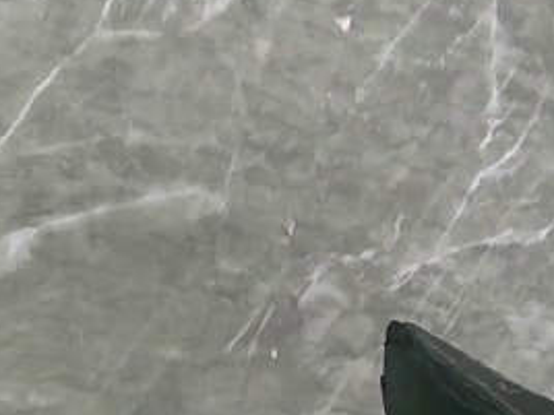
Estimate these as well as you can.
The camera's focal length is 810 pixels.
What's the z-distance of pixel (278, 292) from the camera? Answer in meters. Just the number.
0.360
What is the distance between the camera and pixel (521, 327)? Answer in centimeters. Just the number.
42.2
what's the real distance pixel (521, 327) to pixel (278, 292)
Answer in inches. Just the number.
5.5
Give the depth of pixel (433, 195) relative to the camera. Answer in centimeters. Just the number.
40.5
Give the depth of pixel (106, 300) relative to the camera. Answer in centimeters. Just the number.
32.3
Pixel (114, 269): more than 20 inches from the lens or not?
No
